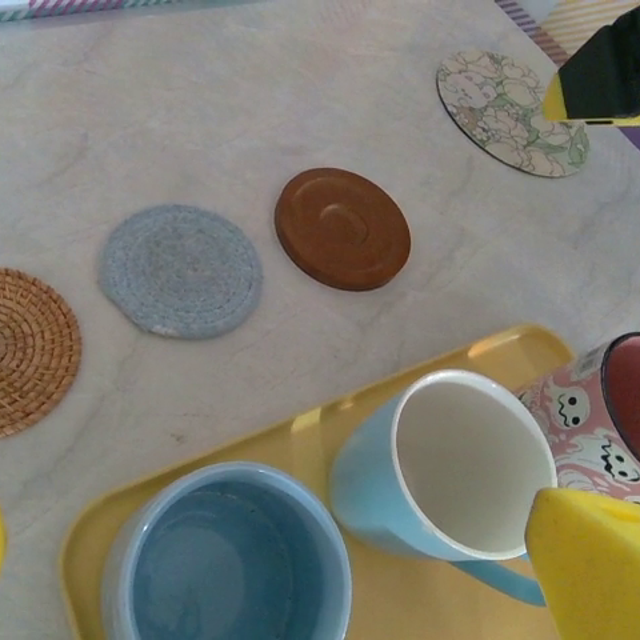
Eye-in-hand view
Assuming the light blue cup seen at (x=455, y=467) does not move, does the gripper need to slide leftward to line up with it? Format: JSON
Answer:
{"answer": false}
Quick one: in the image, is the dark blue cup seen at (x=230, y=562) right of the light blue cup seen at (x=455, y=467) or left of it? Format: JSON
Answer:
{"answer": "left"}
